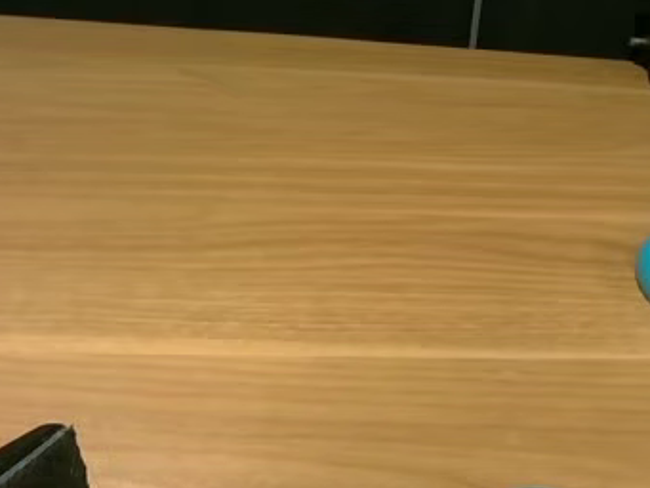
Question: is the surface at (x=479, y=445) more distant from the lens than the surface at (x=77, y=182)
a: Yes
b: No
Answer: b: No

Question: is the surface at (x=201, y=225) more distant from the lens than the surface at (x=595, y=46)
a: Yes
b: No
Answer: b: No

Question: is the surface at (x=317, y=8) more distant from the lens than the surface at (x=446, y=427)
a: Yes
b: No
Answer: a: Yes

Question: Distance, the surface at (x=201, y=225) to the surface at (x=317, y=8)?
a: 55 millimetres
b: 195 millimetres
c: 104 millimetres
d: 366 millimetres
Answer: d: 366 millimetres

Question: Report the depth value at the surface at (x=610, y=4).
a: 426 millimetres
b: 654 millimetres
Answer: b: 654 millimetres

Question: Could you work out the distance between the surface at (x=610, y=4) and the surface at (x=595, y=46)?
a: 83 millimetres
b: 42 millimetres
Answer: b: 42 millimetres

Question: Taking depth into account, what's the distance between the surface at (x=77, y=182) and the surface at (x=446, y=427)?
a: 397 millimetres
b: 658 millimetres
c: 145 millimetres
d: 240 millimetres
Answer: d: 240 millimetres

